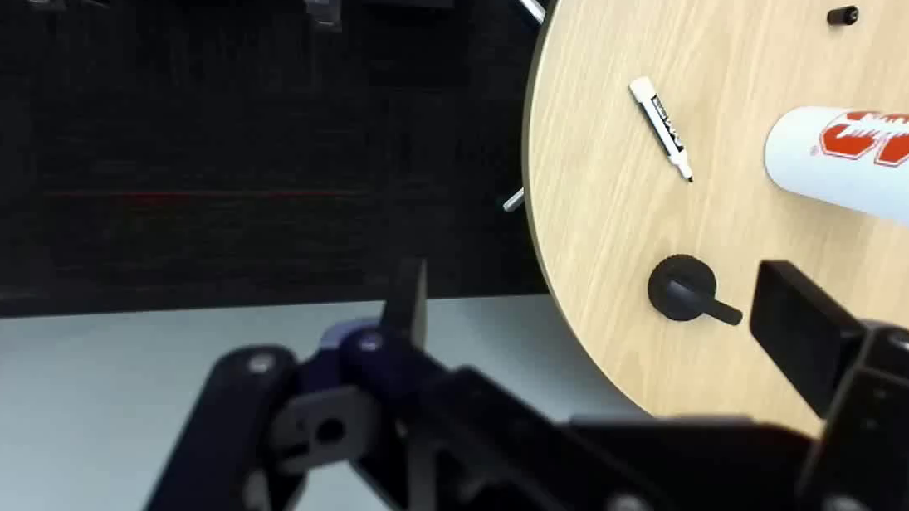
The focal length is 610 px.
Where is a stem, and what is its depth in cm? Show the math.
Pixel: (683, 288)
Edges: (693, 319), (697, 259)
Size in pixels = sqrt((697 - 693)**2 + (319 - 259)**2) = 60 px
True size ~ 6.1 cm
Depth = focal length * true size / size in pixels = 610 * 6.1 / 60 = 62.0 cm
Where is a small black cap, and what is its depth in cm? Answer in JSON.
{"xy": [842, 15], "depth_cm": 59.9}
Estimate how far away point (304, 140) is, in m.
1.247
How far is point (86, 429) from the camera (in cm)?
76.4
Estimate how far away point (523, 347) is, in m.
1.055
